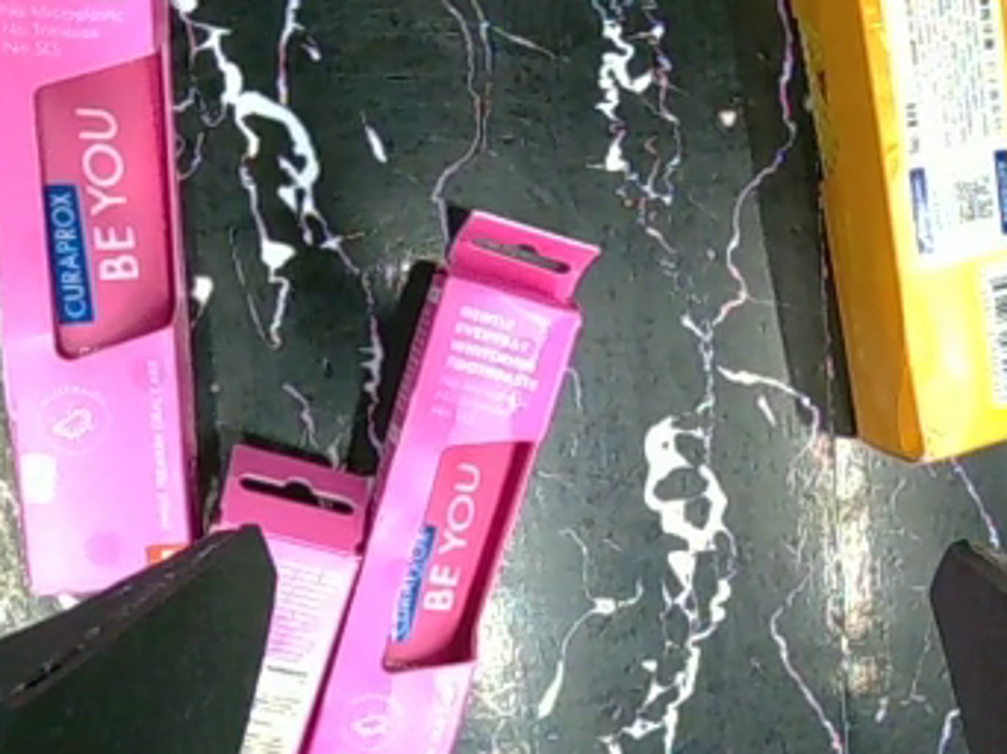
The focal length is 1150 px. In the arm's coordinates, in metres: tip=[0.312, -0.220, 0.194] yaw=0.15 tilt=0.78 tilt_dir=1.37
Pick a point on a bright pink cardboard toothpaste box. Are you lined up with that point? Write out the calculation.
Bright pink cardboard toothpaste box: pixel (304, 505)
Going straight down, the gripper lands at: (418, 413)
Gap right in the image ≈ -0.027 m
Gap up in the image ≈ -0.026 m
Image right, in the arm's axes = (cos(yaw), sin(yaw)) = (cos(0.15), sin(0.15)) = (0.989, 0.149)
Image up, in the arm's axes = (-sin(yaw), cos(yaw)) = (-0.149, 0.989)
Move = gap right * image right + gap up * image up = -0.027 * (0.989, 0.149) + (-0.026) * (-0.149, 0.989) = (-0.023, -0.030) m
Target = tip + move = (0.312, -0.220) + (-0.023, -0.030) = (0.289, -0.250) m
Distance to move = sqrt((-0.023)^2 + (-0.030)^2) = 0.038 m
Lined up (within 0.02 m)? 0.038 >= 0.02, so no
